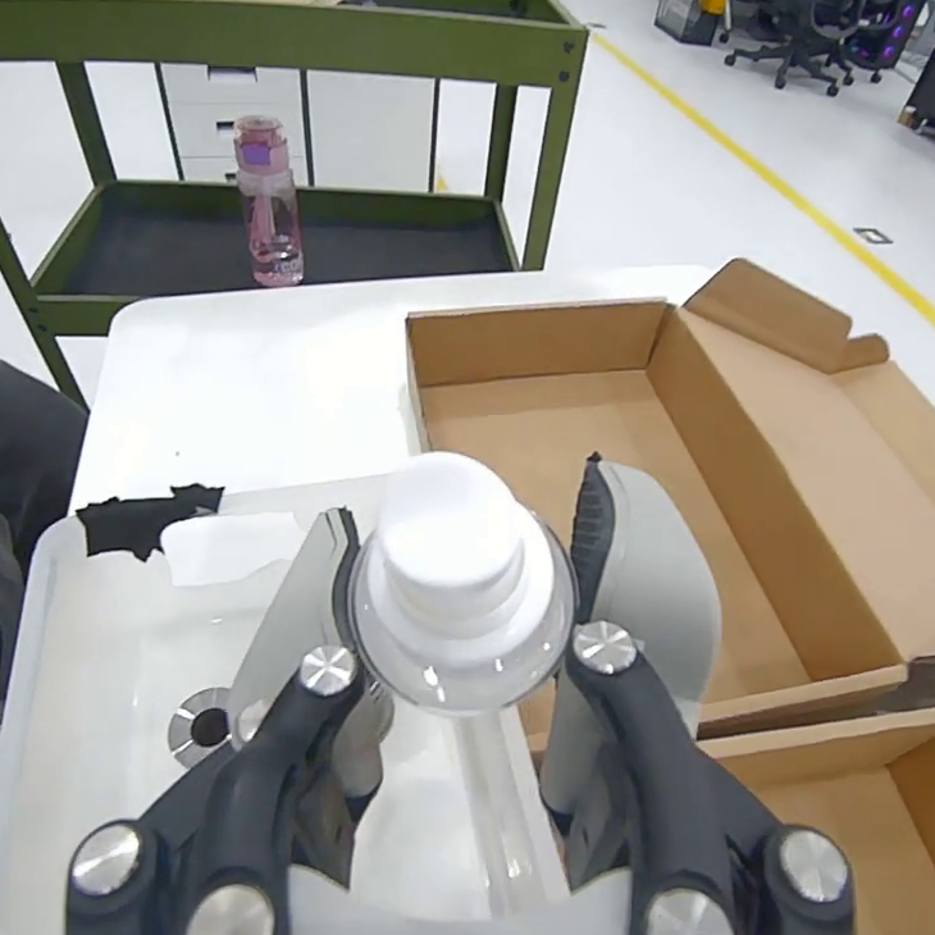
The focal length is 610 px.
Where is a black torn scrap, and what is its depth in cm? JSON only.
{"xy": [144, 516], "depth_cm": 29.4}
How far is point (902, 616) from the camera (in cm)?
32.7
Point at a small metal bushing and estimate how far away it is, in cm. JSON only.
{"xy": [205, 723], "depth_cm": 28.3}
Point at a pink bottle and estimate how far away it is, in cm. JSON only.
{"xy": [267, 203], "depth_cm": 81.7}
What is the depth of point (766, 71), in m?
3.561
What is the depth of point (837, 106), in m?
3.252
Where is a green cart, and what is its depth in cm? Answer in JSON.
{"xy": [226, 35], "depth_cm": 55.9}
